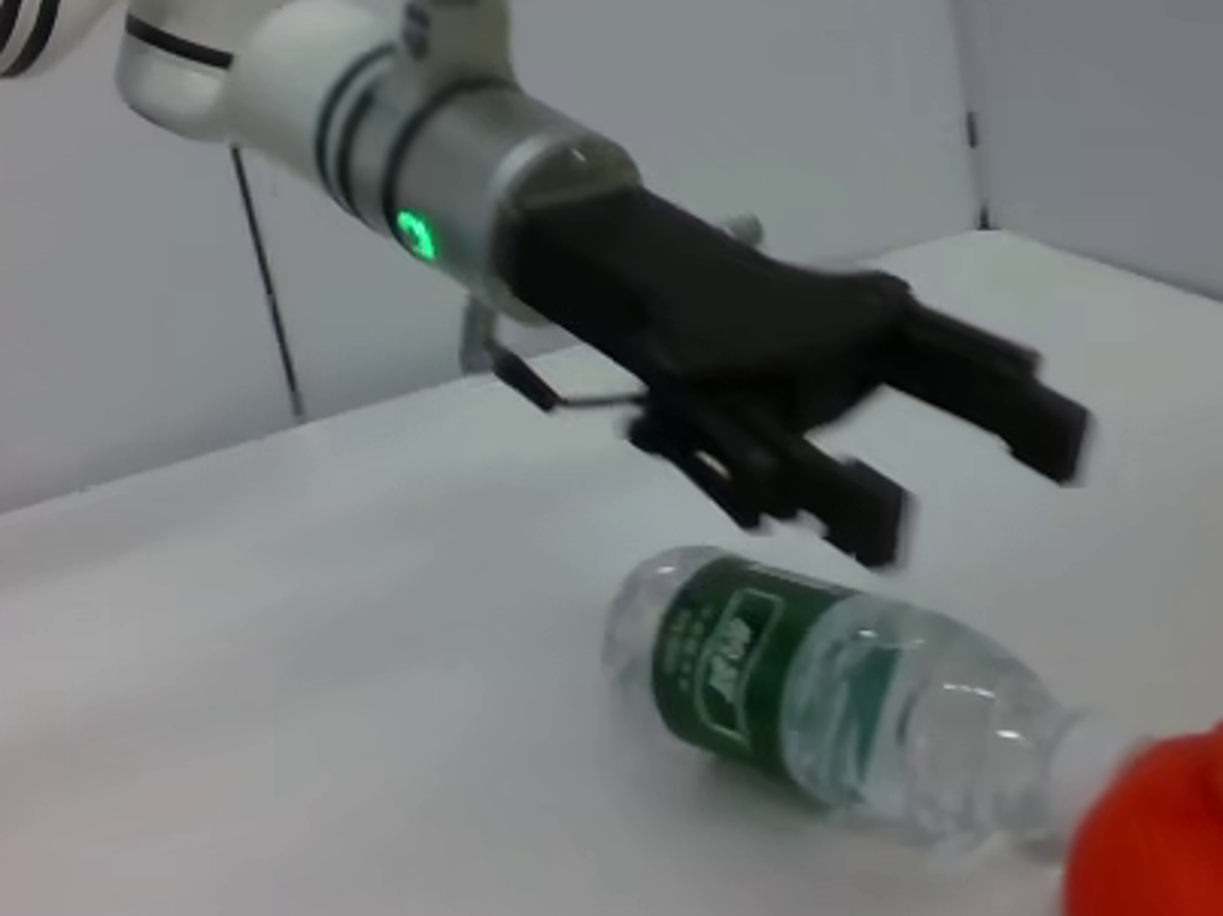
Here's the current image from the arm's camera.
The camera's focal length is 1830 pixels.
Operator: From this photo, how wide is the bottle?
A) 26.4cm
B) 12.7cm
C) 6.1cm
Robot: C
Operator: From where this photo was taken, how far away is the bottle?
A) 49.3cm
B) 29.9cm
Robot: A
